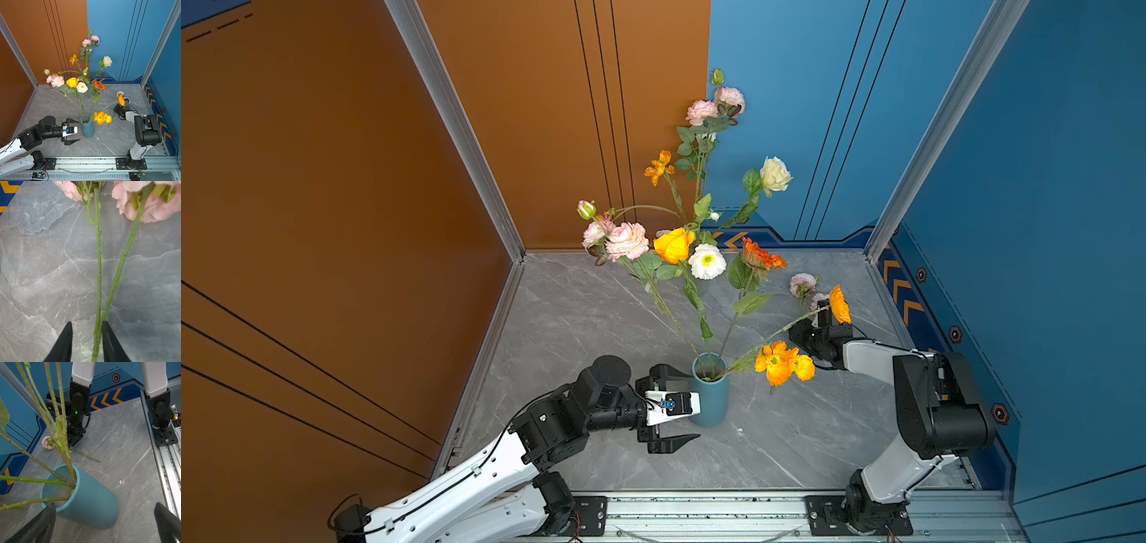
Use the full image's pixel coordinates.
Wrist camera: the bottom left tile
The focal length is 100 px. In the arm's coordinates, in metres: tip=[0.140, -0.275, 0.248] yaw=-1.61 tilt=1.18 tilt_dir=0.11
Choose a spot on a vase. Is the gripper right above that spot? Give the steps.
Vase: at (89, 503)
Spot straight below the gripper: (136, 528)
Gap right in the image ~ -0.050 m
Gap up in the image ~ 0.024 m
Image right, in the arm's axes = (cos(yaw), sin(yaw)) = (cos(-1.61), sin(-1.61)) = (-0.039, -0.999)
Image up, in the arm's axes = (-sin(yaw), cos(yaw)) = (0.999, -0.039)
Move = gap right * image right + gap up * image up = -0.050 * (-0.039, -0.999) + 0.024 * (0.999, -0.039) = (0.026, 0.049) m
Goal = tip + move = (0.140, -0.275) + (0.026, 0.049) = (0.166, -0.226) m
Length of the move = sqrt(0.026**2 + 0.049**2) = 0.055 m
Lined up (within 0.02 m)? 0.055 >= 0.02, so no
